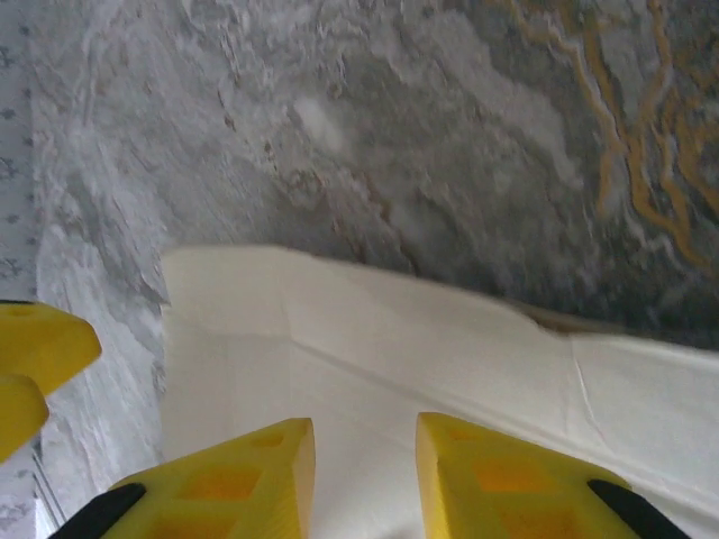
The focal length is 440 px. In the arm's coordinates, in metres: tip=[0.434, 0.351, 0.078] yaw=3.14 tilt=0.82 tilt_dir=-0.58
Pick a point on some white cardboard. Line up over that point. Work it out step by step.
White cardboard: at (453, 341)
Spot straight below the gripper: (472, 385)
Error right in the image: about -0.005 m
Error up in the image: about 0.012 m
Image right, in the arm's axes = (cos(yaw), sin(yaw)) = (cos(3.14), sin(3.14)) = (-1.000, 0.002)
Image up, in the arm's axes = (-sin(yaw), cos(yaw)) = (-0.002, -1.000)
Move = error right * image right + error up * image up = -0.005 * (-1.000, 0.002) + 0.012 * (-0.002, -1.000) = (0.005, -0.012) m
Goal = tip + move = (0.434, 0.351) + (0.005, -0.012) = (0.439, 0.339) m
Length of the move = sqrt(0.005^2 + (-0.012)^2) = 0.013 m
Lined up before moving (within 0.02 m)? 0.013 < 0.02, so yes
